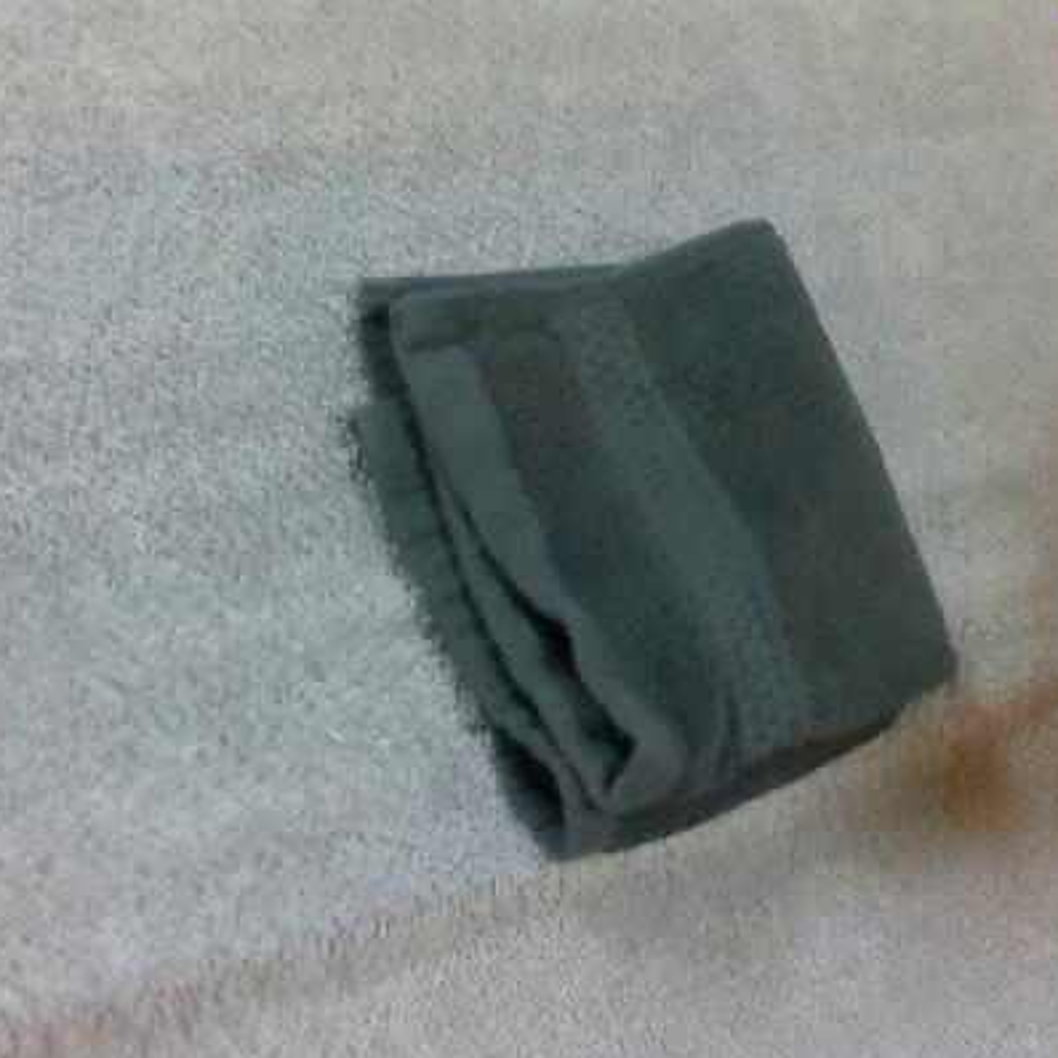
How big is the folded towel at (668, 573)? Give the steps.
Actual size ≈ 12.9 cm
Opposite edges: (536, 269), (764, 791)
Size in the image = √((764 − 536)² + (791 − 269)²) = 570 px
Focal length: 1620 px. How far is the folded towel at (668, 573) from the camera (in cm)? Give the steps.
Distance from the camera = focal length × actual size / size in the image = 1620 × 12.9 / 570 = 36.7 cm
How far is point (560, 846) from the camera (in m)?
0.339
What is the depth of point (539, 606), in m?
0.337
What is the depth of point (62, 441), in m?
0.298
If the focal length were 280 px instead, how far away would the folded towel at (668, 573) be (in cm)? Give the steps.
Distance from the camera = focal length × actual size / size in the image = 280 × 12.9 / 570 = 6.3 cm
